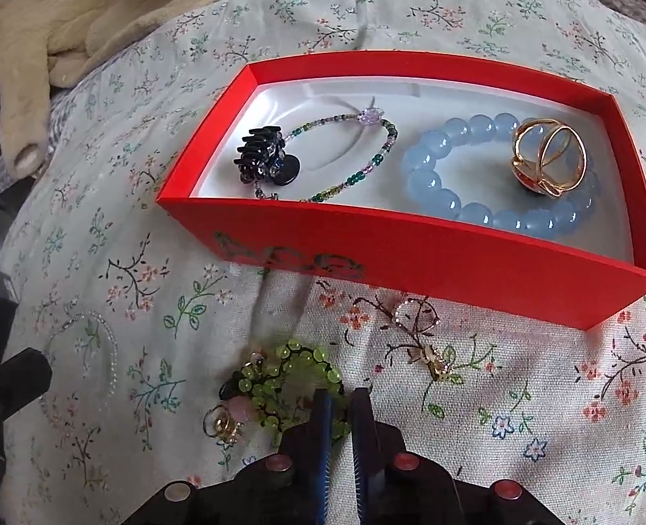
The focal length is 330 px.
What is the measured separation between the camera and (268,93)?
0.157 m

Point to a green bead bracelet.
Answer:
(282, 372)

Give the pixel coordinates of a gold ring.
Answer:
(550, 163)

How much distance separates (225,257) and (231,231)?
0.039 metres

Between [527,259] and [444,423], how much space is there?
2.60 inches

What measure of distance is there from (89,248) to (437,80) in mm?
265

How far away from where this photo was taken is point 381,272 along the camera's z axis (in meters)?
0.123

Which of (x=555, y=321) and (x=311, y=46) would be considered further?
(x=311, y=46)

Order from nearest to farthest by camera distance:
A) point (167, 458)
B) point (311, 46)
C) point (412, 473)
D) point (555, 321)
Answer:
point (412, 473), point (555, 321), point (167, 458), point (311, 46)

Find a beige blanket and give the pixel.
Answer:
(74, 29)

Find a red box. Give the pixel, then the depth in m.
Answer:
(395, 254), 0.106 m

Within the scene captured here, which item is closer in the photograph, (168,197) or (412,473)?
(412,473)

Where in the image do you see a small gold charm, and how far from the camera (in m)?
(430, 356), 0.117 m

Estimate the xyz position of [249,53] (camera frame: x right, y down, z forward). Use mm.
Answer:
(-84, -239, 313)

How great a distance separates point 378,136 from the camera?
12.9 cm

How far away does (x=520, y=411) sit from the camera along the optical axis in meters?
0.098

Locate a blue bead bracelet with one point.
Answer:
[440, 168]

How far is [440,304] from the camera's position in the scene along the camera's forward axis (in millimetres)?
126

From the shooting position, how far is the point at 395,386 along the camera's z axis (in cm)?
11.5

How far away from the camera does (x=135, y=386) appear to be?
155 mm

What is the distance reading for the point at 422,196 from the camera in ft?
0.347

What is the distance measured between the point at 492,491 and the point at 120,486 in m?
0.184

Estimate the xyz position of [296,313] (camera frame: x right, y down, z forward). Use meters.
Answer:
(-0.012, 0.023, 0.145)
